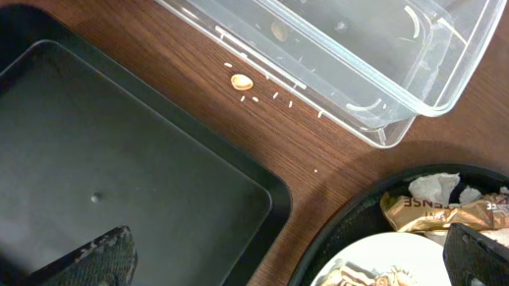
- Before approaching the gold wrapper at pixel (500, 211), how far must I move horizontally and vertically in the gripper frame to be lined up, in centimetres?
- 18.6 cm to the right, then 11.9 cm down.
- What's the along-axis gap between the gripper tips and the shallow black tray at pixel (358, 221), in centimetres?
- 16.0 cm.
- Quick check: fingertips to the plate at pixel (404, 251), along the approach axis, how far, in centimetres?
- 13.8 cm.
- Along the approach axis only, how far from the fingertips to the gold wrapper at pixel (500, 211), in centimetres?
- 15.2 cm.
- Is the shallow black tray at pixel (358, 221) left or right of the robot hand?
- Right.
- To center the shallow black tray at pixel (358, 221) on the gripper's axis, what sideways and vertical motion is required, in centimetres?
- 6.1 cm to the right, then 13.7 cm down.
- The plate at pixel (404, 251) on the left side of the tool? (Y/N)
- N.
